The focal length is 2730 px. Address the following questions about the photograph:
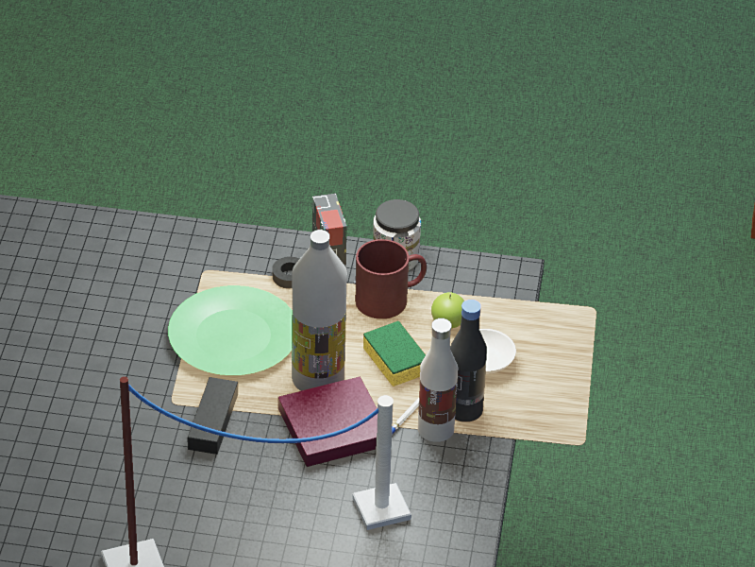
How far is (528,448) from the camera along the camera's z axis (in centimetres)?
539.2

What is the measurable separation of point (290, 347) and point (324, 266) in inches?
10.65

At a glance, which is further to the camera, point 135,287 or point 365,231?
point 365,231

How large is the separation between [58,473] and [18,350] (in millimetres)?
295

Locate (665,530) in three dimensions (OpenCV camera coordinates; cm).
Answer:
(55.3, 47.3, 524.0)

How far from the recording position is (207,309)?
4623mm

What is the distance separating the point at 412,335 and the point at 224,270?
35.8cm

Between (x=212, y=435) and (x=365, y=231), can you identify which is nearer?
(x=212, y=435)

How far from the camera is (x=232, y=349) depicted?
4.560 metres

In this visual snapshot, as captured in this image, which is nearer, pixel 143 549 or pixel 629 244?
pixel 143 549

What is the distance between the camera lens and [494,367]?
4543 mm

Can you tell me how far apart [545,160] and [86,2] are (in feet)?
3.902

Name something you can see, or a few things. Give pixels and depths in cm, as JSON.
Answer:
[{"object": "bottle", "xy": [438, 386], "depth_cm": 433.4}]

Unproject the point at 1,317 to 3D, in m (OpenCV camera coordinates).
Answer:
(-0.634, 0.058, 4.610)

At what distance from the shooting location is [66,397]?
14.682ft

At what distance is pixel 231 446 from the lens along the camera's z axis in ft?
14.443

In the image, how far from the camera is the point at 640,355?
5592 millimetres

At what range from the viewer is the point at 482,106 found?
6176 mm
